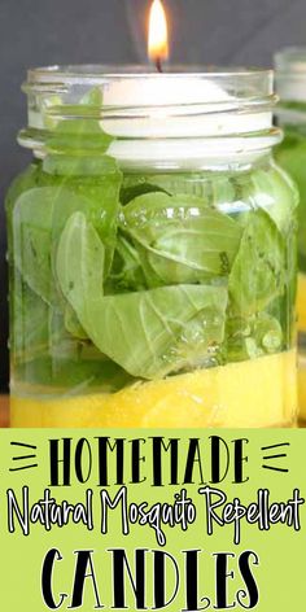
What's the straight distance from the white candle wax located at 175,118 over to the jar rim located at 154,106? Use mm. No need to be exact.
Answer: Approximately 8 millimeters.
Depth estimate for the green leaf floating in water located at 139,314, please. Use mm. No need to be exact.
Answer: Approximately 557 millimeters.
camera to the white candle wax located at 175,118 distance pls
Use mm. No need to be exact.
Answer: Approximately 568 millimeters.
